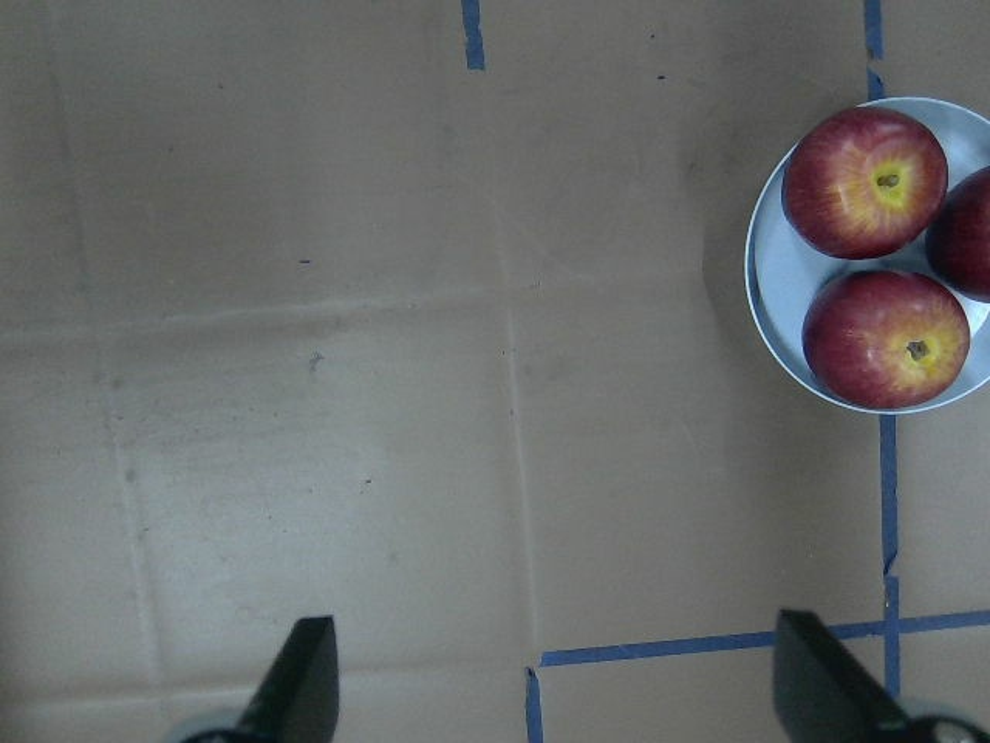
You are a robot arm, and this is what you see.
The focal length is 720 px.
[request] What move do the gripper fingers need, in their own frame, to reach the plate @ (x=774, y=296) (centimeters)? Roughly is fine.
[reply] Right: 15cm, up: 8cm and forward: 28cm.
